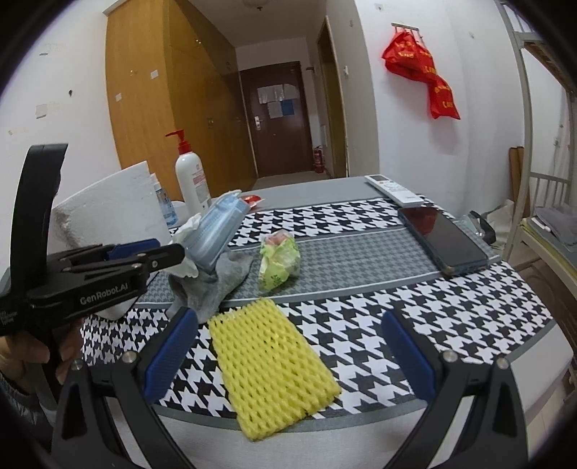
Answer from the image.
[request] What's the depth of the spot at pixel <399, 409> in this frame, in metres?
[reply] 0.104 m
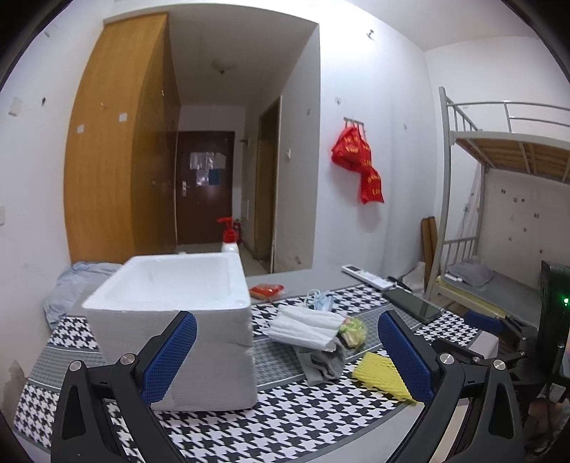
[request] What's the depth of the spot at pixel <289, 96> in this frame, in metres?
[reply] 1.776 m
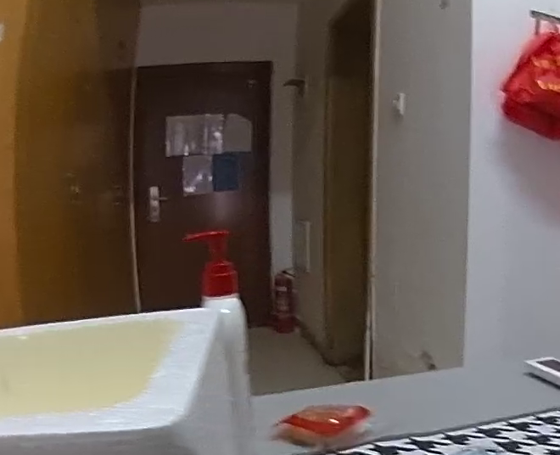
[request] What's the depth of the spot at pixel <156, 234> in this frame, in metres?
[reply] 3.888 m
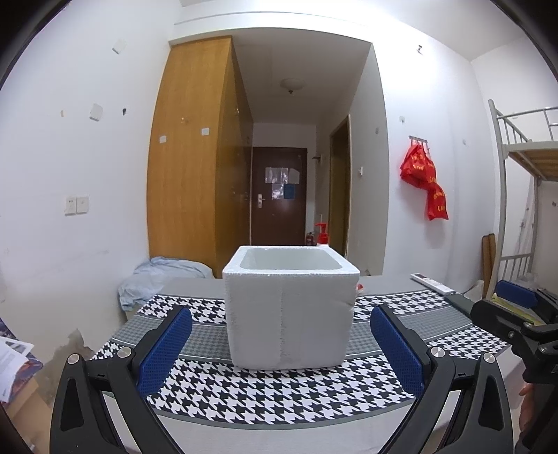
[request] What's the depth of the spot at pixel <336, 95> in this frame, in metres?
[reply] 2.441 m
